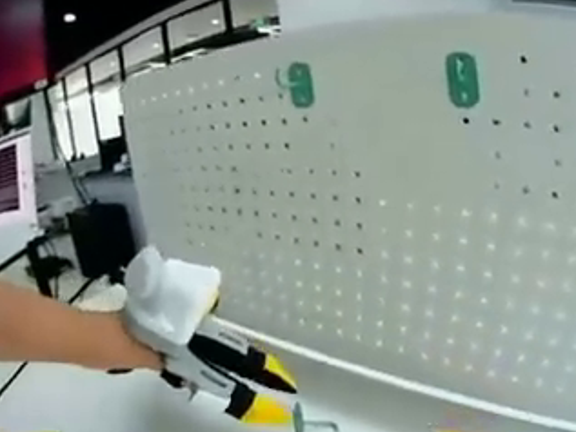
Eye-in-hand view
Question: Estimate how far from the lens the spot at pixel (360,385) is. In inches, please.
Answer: 15.6 in

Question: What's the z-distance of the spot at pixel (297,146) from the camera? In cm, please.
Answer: 38.4 cm

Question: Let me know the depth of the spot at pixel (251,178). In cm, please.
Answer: 43.1 cm

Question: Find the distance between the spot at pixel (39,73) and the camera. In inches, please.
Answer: 22.2 in

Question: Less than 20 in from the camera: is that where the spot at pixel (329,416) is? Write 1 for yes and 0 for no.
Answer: 1

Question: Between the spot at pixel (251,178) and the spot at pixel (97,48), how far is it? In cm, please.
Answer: 556.4 cm

